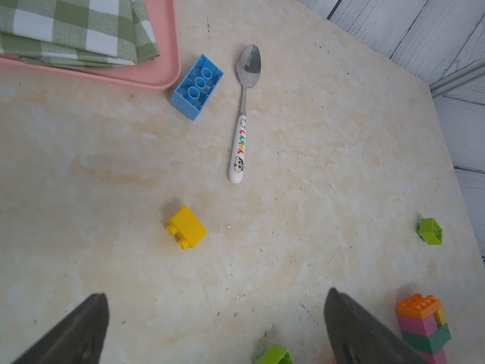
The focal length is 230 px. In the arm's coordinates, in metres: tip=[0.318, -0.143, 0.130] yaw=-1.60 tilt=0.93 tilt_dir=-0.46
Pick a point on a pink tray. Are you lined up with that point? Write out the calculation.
Pink tray: pixel (154, 75)
Going straight down, the gripper lands at: (142, 280)
Error right in the picture ≈ -0.007 m (measured in the arm's xy plane; from this camera angle, the point appears right of the landing spot)
Error up in the picture ≈ 0.187 m
Picture right, in the arm's axes = (cos(yaw), sin(yaw)) = (cos(-1.60), sin(-1.60)) = (-0.029, -1.000)
Picture up, in the arm's axes = (-sin(yaw), cos(yaw)) = (1.000, -0.029)
Move = error right · picture right + error up · picture up = -0.007 · (-0.029, -1.000) + 0.187 · (1.000, -0.029) = (0.187, 0.002) m
Goal = tip + move = (0.318, -0.143) + (0.187, 0.002) = (0.505, -0.141) m
Length of the move = √(0.187² + 0.002²) = 0.187 m
Lined up (within 0.02 m)? 0.187 ≥ 0.02, so no
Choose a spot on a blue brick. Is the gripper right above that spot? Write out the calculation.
Blue brick: pixel (195, 88)
Going straight down, the gripper lands at: (142, 280)
Error right in the picture ≈ 0.032 m
Error up in the picture ≈ 0.172 m
Picture right, in the arm's axes = (cos(yaw), sin(yaw)) = (cos(-1.60), sin(-1.60)) = (-0.029, -1.000)
Picture up, in the arm's axes = (-sin(yaw), cos(yaw)) = (1.000, -0.029)
Move = error right · picture right + error up · picture up = 0.032 · (-0.029, -1.000) + 0.172 · (1.000, -0.029) = (0.171, -0.037) m
Goal = tip + move = (0.318, -0.143) + (0.171, -0.037) = (0.489, -0.180) m
Length of the move = √(0.171² + (-0.037)²) = 0.175 m
Lined up (within 0.02 m)? 0.175 ≥ 0.02, so no
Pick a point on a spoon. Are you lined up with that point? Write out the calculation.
Spoon: pixel (248, 65)
Going straight down, the gripper lands at: (142, 280)
Error right in the picture ≈ 0.110 m
Error up in the picture ≈ 0.238 m
Picture right, in the arm's axes = (cos(yaw), sin(yaw)) = (cos(-1.60), sin(-1.60)) = (-0.029, -1.000)
Picture up, in the arm's axes = (-sin(yaw), cos(yaw)) = (1.000, -0.029)
Move = error right · picture right + error up · picture up = 0.110 · (-0.029, -1.000) + 0.238 · (1.000, -0.029) = (0.235, -0.117) m
Goal = tip + move = (0.318, -0.143) + (0.235, -0.117) = (0.553, -0.260) m
Length of the move = √(0.235² + (-0.117)²) = 0.263 m
Lined up (within 0.02 m)? 0.263 ≥ 0.02, so no
